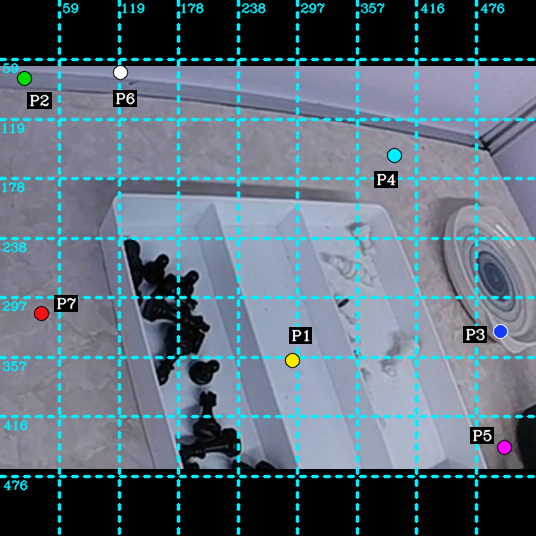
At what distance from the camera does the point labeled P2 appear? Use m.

0.407

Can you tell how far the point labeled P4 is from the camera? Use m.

0.624

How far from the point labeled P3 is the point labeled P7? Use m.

0.452

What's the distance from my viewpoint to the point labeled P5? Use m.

0.491

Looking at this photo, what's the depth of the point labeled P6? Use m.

0.463

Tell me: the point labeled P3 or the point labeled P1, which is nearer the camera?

point labeled P1

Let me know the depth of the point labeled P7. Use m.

0.309

